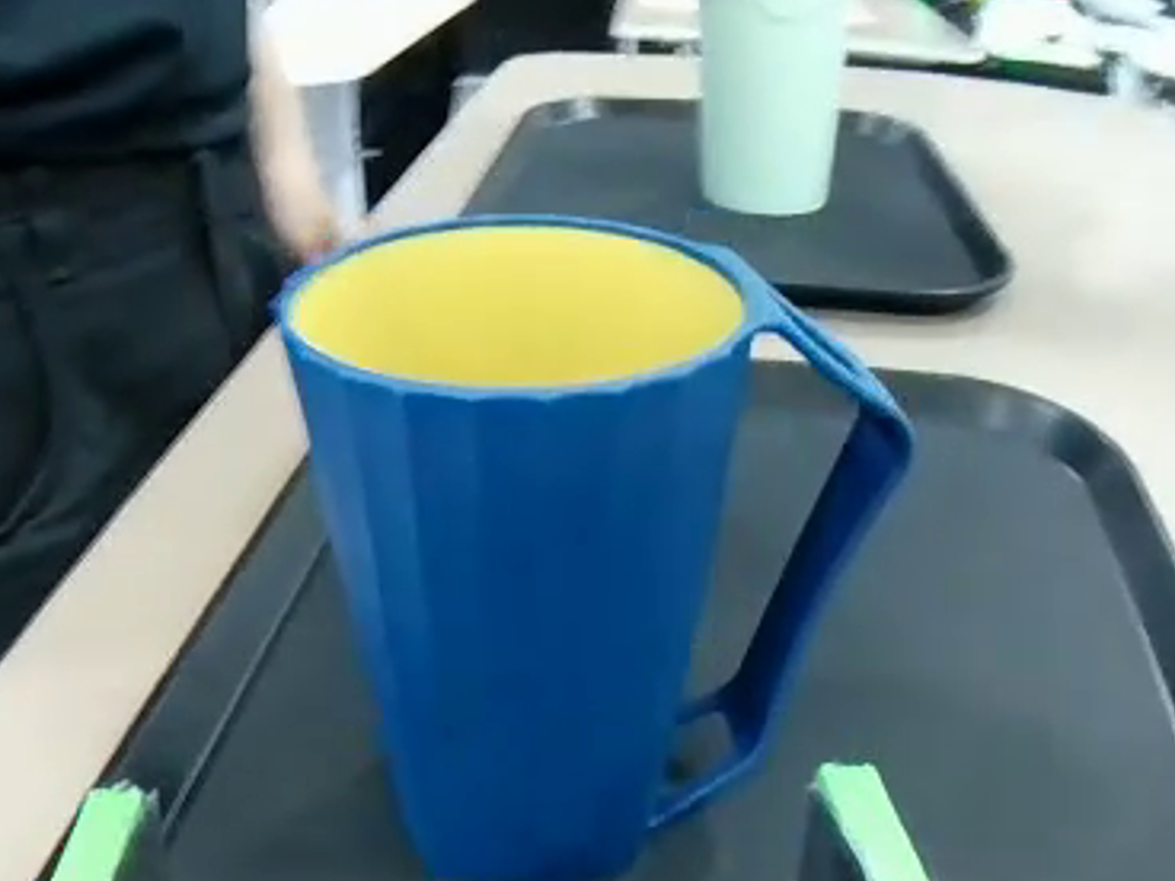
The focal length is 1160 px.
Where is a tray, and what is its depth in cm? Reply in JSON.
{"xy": [902, 244], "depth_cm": 53.4}
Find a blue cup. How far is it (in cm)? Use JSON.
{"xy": [496, 461], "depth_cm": 15.7}
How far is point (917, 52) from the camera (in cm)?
167.0
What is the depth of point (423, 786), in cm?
20.8
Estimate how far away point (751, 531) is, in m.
0.33
